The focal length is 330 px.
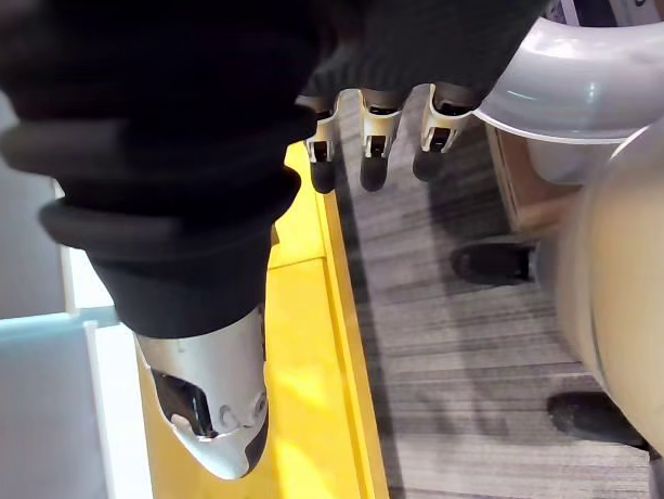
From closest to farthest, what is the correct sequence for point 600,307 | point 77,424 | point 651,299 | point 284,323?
point 651,299, point 600,307, point 284,323, point 77,424

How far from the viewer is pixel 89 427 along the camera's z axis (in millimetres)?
838

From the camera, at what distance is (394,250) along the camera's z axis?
0.639 metres

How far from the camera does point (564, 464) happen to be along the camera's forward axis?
0.506 meters

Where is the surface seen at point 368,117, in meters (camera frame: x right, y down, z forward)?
(0.016, -0.058, 0.146)

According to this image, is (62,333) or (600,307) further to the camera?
(62,333)

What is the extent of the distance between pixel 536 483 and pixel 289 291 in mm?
503

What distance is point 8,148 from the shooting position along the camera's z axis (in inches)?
1.72

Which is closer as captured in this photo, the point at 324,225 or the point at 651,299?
the point at 651,299

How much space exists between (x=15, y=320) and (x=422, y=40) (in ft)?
3.443

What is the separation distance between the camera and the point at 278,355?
18.93 inches

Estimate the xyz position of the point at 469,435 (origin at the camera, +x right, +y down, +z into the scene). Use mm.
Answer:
(238, 322, 565)

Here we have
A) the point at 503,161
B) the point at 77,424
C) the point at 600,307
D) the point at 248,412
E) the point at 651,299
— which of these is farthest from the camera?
the point at 77,424

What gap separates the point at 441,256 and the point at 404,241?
0.073m

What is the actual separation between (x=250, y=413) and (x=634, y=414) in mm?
150

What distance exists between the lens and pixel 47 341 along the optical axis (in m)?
0.801

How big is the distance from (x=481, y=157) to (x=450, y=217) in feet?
0.366

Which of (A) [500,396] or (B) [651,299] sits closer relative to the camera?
(B) [651,299]

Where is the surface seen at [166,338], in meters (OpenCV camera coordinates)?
(-0.026, 0.014, 0.050)

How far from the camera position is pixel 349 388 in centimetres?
44.3

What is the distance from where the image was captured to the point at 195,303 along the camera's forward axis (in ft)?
0.162

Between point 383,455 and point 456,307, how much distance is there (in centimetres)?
32.2

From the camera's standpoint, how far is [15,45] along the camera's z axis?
1.38 inches
